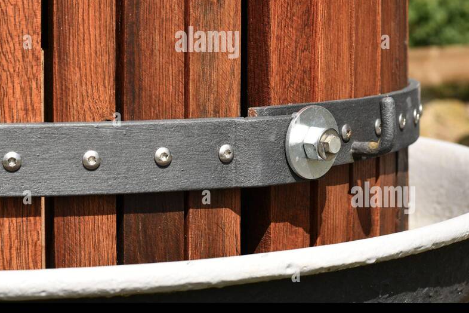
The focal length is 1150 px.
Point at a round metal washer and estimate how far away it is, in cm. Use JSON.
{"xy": [299, 138], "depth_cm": 78.3}
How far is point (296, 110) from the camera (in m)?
0.79
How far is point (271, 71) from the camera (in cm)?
79.0
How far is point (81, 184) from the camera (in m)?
0.77
